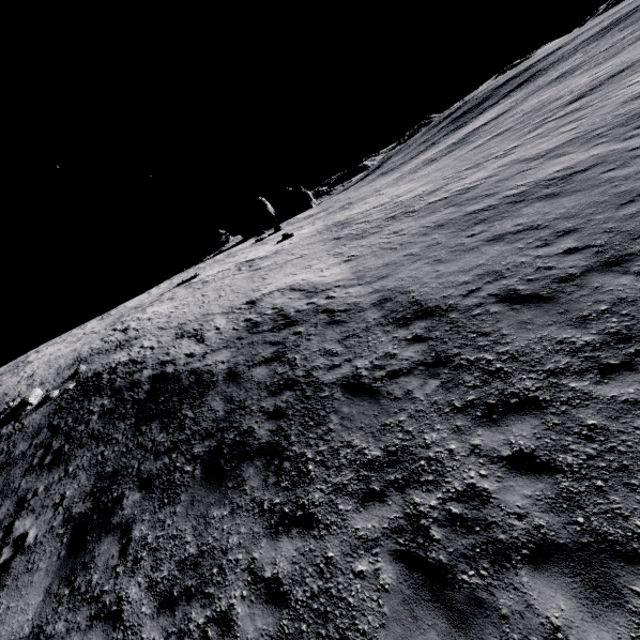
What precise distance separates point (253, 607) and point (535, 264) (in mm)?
9076

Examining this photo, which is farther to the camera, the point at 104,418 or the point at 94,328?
the point at 94,328

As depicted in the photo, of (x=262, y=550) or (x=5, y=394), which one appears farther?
(x=5, y=394)

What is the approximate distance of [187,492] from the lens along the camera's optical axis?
26.8ft

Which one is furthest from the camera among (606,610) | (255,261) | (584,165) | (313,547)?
(255,261)

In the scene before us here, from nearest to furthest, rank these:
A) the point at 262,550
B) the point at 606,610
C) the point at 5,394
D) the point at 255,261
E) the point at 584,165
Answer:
the point at 606,610 → the point at 262,550 → the point at 584,165 → the point at 5,394 → the point at 255,261

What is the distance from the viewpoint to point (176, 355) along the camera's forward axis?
16287 millimetres

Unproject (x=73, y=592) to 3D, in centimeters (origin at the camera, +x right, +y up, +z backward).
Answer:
(-534, -589, -733)

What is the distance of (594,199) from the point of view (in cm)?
947

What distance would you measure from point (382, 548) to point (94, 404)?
1555 cm

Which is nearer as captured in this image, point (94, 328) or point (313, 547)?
point (313, 547)

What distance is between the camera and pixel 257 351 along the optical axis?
1289 cm

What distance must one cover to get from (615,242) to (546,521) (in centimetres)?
652

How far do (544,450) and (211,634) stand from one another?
555 centimetres

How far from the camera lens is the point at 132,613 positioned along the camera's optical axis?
6142 mm

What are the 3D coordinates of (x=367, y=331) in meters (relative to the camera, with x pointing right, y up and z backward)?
(1.40, -0.33, -10.14)

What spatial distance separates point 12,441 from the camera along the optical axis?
15.8 metres

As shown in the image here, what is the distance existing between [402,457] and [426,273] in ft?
23.2

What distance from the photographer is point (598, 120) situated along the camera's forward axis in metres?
15.6

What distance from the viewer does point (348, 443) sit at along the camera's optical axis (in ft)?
22.3

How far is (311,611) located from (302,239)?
29.9 m

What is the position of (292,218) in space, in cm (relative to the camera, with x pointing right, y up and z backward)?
(-597, 2194, -7443)

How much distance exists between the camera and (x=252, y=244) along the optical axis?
181ft
